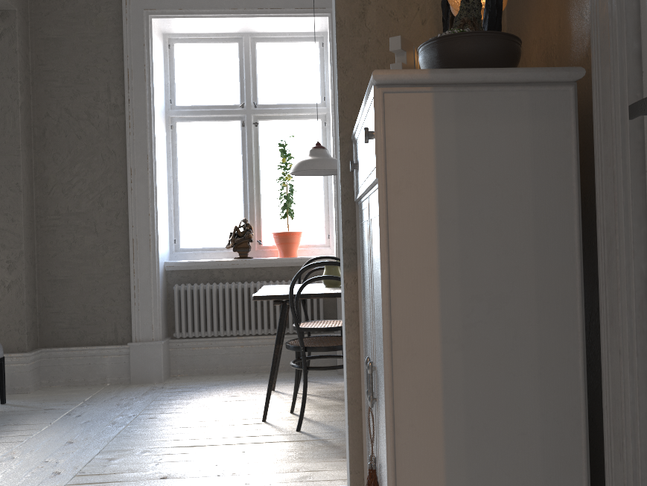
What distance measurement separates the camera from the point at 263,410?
3818mm

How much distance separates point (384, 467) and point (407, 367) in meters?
0.25

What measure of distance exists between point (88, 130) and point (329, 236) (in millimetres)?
2033

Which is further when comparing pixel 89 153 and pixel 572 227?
pixel 89 153

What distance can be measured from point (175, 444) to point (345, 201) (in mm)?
2219

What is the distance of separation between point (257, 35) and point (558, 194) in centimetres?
477

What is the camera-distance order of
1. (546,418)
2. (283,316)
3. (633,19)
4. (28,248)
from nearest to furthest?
(633,19) < (546,418) < (283,316) < (28,248)

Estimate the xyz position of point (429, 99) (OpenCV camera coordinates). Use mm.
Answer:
(177, -239, 1088)

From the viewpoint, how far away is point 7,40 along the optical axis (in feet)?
16.0

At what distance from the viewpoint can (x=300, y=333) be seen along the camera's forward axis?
3.61 m

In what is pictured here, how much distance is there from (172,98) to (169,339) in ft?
6.44

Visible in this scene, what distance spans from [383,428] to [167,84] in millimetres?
4768

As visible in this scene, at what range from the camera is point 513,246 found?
42.9 inches

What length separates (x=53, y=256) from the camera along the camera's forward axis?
201 inches

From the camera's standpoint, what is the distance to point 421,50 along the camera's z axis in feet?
3.96

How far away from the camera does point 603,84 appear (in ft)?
3.42

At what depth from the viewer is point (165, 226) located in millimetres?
5345

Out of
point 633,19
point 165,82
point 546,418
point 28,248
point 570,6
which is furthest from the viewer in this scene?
point 165,82

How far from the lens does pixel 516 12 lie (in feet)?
5.42

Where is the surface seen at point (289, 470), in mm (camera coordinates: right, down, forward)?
(-151, 1014, 2960)

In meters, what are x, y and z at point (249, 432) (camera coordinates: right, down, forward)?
(-0.40, 1.02, 3.60)

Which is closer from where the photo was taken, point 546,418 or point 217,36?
point 546,418
